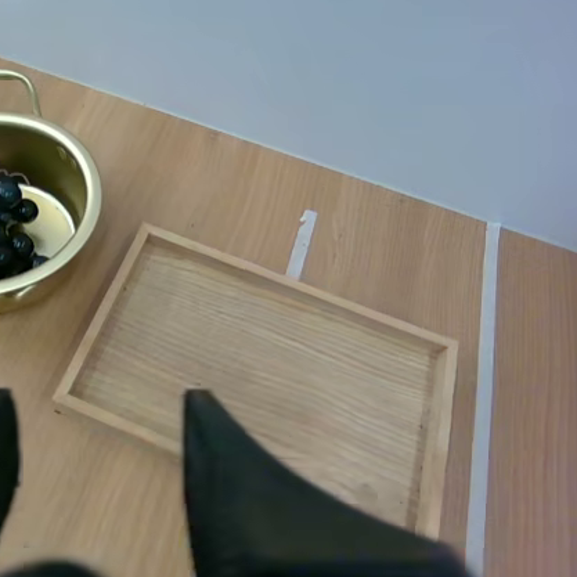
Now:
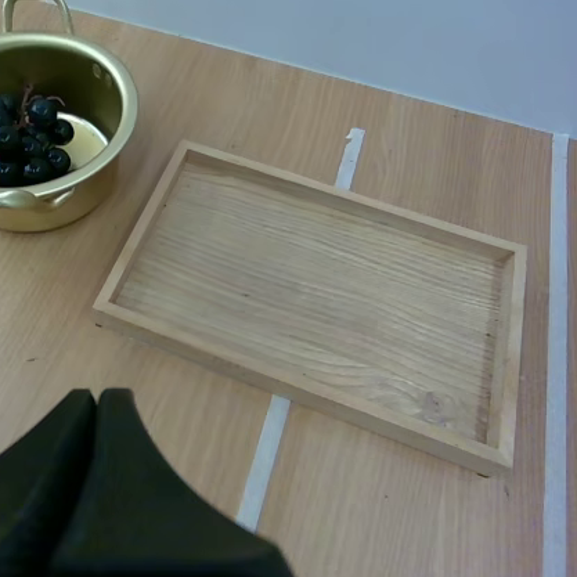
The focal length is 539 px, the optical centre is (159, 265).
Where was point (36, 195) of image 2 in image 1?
[0, 294]
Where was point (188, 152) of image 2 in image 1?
[150, 236]
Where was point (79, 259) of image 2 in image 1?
[40, 341]
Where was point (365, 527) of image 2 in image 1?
out of view
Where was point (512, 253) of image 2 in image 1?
[445, 348]
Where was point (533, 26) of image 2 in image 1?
[470, 133]
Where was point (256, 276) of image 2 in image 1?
[210, 364]
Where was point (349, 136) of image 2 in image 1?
[302, 218]
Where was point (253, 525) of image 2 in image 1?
out of view
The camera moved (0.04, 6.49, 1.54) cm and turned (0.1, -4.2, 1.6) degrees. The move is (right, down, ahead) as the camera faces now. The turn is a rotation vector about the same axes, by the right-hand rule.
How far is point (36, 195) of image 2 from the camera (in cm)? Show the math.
Same point in image 1: (0, 294)
Lens distortion: small
With the camera's turn undone = (0, 294) rotated by (-0.1, 4.2, -1.6) degrees = (43, 298)
Disparity in y = 298 - 195 = 103 px
Pixels from centre = 298 - 265 = 33 px
Depth = (focal length * move down - pixels from centre * move ahead) / disparity = (539 * 6.49 - 33 * 1.54) / 103 = (3498.11 - 50.82) / 103 = 3447.29 / 103 = 33.5 cm
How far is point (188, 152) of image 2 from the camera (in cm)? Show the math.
Same point in image 1: (150, 236)
Lens distortion: small
With the camera's turn undone = (150, 236) rotated by (-0.1, 4.2, -1.6) degrees = (189, 237)
Disparity in y = 237 - 152 = 85 px
Pixels from centre = 237 - 265 = -28 px
Depth = (focal length * move down - pixels from centre * move ahead) / disparity = (539 * 6.49 - (-28) * 1.54) / 85 = (3498.11 - (-43.12)) / 85 = 3541.23 / 85 = 41.7 cm
